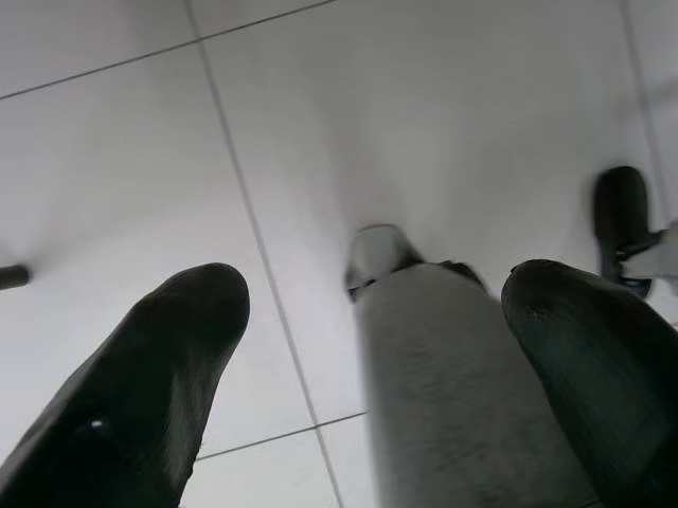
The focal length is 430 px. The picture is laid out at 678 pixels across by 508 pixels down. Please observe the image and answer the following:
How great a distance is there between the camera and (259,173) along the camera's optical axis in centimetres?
57.9

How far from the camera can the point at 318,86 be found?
57.3 centimetres

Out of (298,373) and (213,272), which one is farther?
(298,373)

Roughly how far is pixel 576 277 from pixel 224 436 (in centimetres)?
63.9

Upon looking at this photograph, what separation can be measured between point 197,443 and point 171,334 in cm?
2.4

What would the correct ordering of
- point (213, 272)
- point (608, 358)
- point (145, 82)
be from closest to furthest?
point (608, 358), point (213, 272), point (145, 82)

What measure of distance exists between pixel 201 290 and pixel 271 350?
1.792 ft

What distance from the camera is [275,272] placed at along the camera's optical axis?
23.47 inches

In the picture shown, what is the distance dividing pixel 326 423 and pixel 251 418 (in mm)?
110

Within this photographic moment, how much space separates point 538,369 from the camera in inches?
3.59

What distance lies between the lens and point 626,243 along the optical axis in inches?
22.49

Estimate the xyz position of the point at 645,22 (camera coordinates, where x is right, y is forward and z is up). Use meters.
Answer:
(0.407, 0.584, 0.313)

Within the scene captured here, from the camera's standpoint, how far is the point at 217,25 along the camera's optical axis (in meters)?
0.56

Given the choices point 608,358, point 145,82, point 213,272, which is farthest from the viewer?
point 145,82

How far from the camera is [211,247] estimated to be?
1.928ft

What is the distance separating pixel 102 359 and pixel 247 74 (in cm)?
57.2

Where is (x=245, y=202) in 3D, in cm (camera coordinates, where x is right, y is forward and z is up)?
(-13.6, 58.4, 6.8)

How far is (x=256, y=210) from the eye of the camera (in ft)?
1.92

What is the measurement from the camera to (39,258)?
0.59 m

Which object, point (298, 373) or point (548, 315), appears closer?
point (548, 315)

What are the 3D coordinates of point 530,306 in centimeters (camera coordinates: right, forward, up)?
(3.8, 8.9, -1.1)

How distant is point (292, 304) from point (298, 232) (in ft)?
0.33

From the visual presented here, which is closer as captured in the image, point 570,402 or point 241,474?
point 570,402
